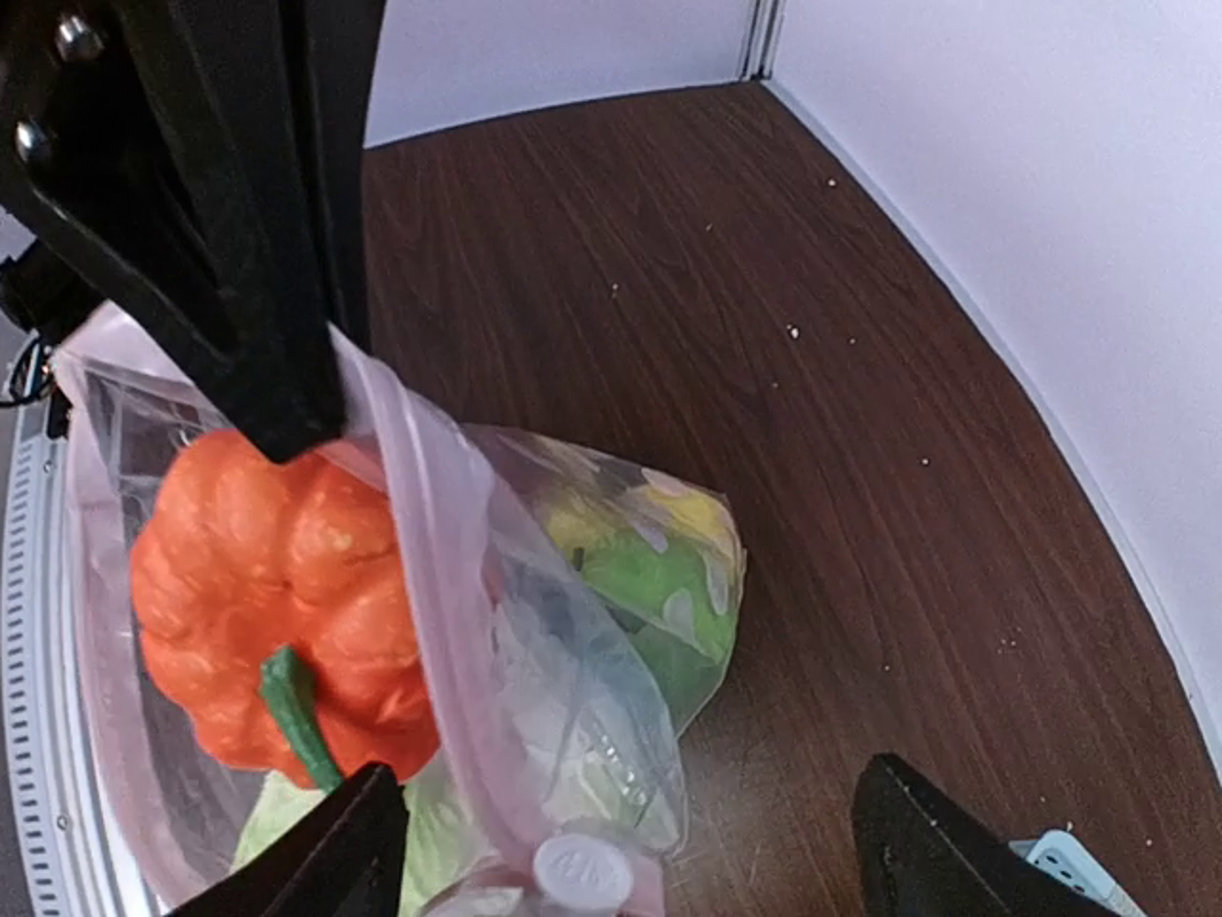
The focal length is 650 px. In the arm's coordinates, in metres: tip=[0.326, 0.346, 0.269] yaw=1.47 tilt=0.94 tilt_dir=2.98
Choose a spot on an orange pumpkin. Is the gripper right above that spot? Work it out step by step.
Orange pumpkin: at (260, 558)
Going straight down, the gripper lands at: (595, 797)
Error right in the image: about -0.060 m
Error up in the image: about 0.034 m
Image right, in the arm's axes = (cos(yaw), sin(yaw)) = (cos(1.47), sin(1.47)) = (0.101, 0.995)
Image up, in the arm's axes = (-sin(yaw), cos(yaw)) = (-0.995, 0.101)
Move = error right * image right + error up * image up = -0.060 * (0.101, 0.995) + 0.034 * (-0.995, 0.101) = (-0.040, -0.056) m
Target = tip + move = (0.326, 0.346) + (-0.040, -0.056) = (0.286, 0.290) m
Distance to move = sqrt((-0.040)^2 + (-0.056)^2) = 0.069 m
Lined up (within 0.02 m)? 0.069 >= 0.02, so no
